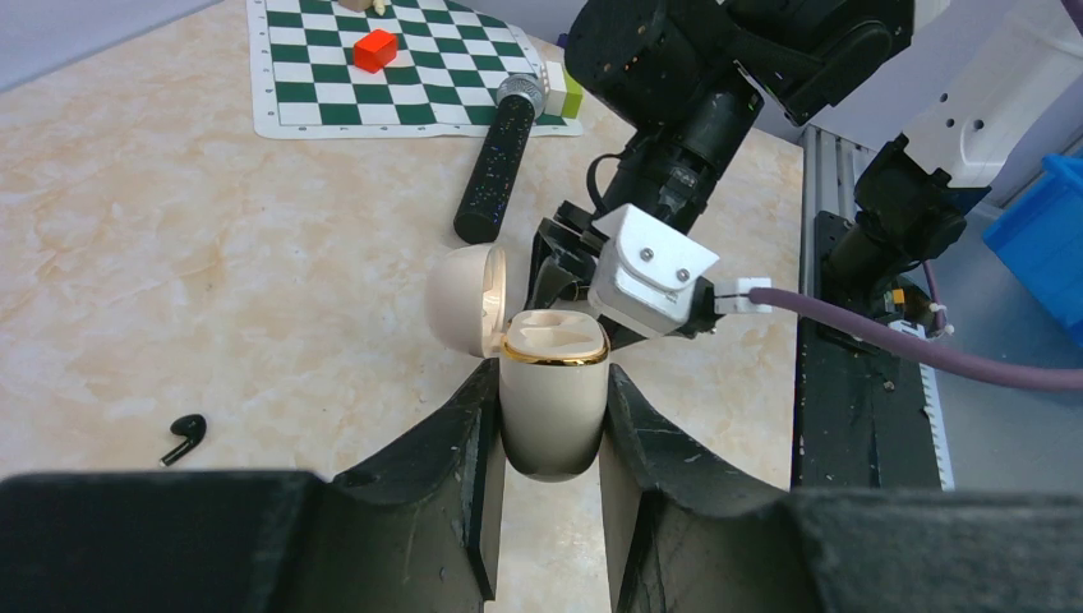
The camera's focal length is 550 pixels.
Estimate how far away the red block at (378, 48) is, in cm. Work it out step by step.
Physical size: about 5.4 cm
Edge pixels: (355, 64), (395, 37)
Size in the image = sqrt((395 - 355)^2 + (64 - 37)^2) = 48 px
Distance from the camera = focal length * physical size / size in the image = 550 * 5.4 / 48 = 61.9 cm
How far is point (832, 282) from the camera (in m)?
0.546
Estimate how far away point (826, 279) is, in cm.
54.7
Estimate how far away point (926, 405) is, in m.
0.477
